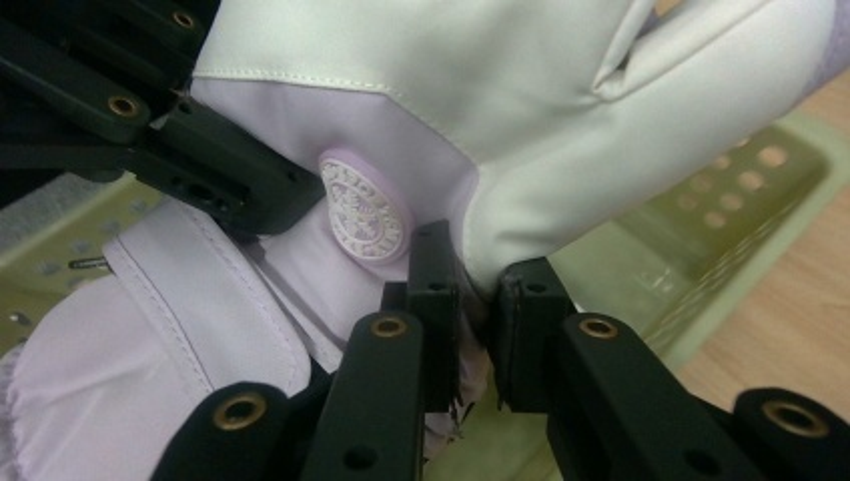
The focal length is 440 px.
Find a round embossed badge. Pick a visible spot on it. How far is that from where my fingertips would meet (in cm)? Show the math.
Where the fingertips would meet: at (458, 273), depth ≈ 11.2 cm
Round embossed badge: at (363, 213), depth ≈ 9.5 cm
Ahead = object depth - fingertip depth = 9.5 - 11.2 = -1.7 cm
Right of the fingertips ≈ -2.2 cm
Down from the fingertips ≈ -1.4 cm
Straight-line distance = sqrt(ahead^2 + right^2 + down^2) = sqrt((-1.7)^2 + (-2.2)^2 + (-1.4)^2) = 3.1 cm
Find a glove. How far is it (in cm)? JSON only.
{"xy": [421, 61], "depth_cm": 7.6}
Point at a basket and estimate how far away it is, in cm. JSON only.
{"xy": [732, 201], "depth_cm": 20.1}
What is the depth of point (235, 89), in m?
0.086
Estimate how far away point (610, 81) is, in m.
0.074
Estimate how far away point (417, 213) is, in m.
0.098
